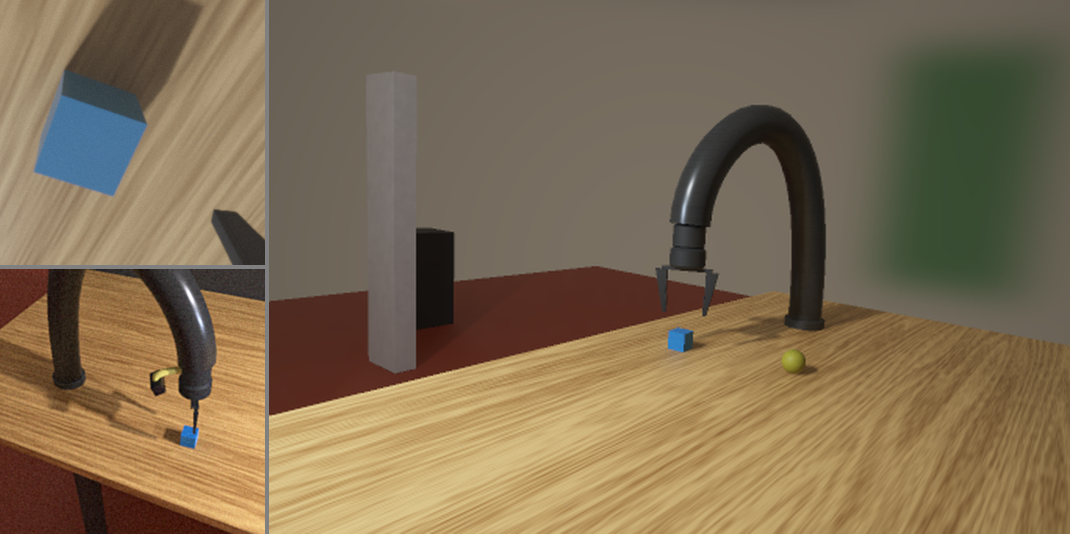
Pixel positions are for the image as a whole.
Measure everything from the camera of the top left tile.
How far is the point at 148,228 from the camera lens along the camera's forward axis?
0.212m

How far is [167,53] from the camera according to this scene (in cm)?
17.4

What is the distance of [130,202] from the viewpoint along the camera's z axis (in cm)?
20.4

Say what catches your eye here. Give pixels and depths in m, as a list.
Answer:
- block (89, 134): 0.148 m

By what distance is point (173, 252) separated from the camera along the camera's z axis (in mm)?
221

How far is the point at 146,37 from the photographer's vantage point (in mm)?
170
